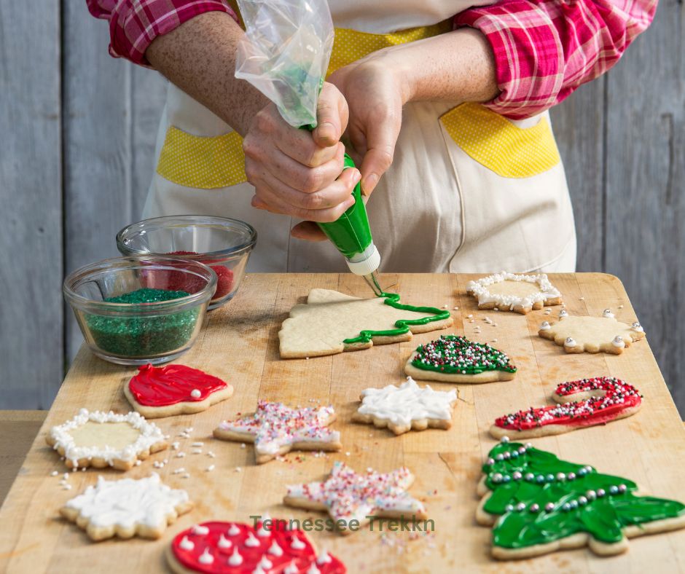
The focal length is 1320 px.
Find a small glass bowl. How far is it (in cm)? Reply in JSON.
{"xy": [139, 318], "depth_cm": 86.3}
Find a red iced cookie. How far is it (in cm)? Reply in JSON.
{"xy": [173, 390], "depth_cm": 83.4}
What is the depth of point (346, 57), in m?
1.037
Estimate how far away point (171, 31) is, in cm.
99.6
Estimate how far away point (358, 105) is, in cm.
97.0
